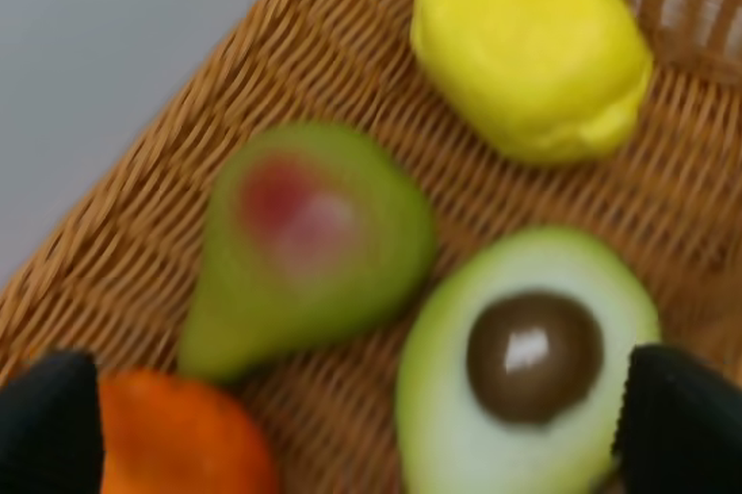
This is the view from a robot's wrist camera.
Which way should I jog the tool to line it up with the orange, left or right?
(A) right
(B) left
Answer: (B)
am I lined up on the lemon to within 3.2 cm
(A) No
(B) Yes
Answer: (A)
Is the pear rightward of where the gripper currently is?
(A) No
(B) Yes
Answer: (A)
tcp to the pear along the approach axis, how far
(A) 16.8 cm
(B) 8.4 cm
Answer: (B)
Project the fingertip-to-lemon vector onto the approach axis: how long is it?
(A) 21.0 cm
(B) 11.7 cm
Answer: (B)
